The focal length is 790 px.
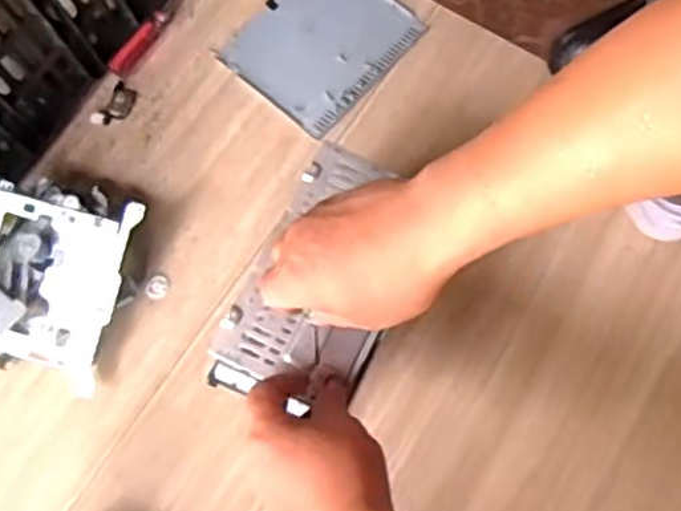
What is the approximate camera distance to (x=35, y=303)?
0.778 metres

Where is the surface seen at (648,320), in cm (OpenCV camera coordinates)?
(28.6, 6.0, 71.5)

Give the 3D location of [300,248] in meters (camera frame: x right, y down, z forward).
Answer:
(-0.020, -0.004, 0.417)

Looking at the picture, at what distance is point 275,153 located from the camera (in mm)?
822

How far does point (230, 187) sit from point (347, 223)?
42.3 cm

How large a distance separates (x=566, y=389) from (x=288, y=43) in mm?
464

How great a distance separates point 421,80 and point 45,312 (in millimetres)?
431

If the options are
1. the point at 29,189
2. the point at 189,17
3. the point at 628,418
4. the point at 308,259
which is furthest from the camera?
the point at 189,17

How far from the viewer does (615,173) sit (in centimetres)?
32.9

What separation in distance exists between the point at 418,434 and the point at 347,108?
34.0 cm

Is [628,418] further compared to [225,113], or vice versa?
[225,113]

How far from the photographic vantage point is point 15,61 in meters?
0.757

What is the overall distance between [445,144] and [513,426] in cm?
29.0

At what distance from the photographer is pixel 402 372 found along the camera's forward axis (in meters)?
0.739

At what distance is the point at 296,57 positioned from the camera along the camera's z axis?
0.853 meters

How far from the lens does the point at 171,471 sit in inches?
29.38

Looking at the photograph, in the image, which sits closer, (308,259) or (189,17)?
(308,259)

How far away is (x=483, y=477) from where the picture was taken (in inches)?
28.65

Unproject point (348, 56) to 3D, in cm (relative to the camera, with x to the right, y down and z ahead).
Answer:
(0.9, -21.7, 84.4)

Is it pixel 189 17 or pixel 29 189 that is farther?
pixel 189 17

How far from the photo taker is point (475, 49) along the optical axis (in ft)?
2.746

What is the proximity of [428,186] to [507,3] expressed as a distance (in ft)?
1.783

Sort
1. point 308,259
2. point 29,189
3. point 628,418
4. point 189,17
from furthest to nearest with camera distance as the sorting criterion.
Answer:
point 189,17
point 29,189
point 628,418
point 308,259
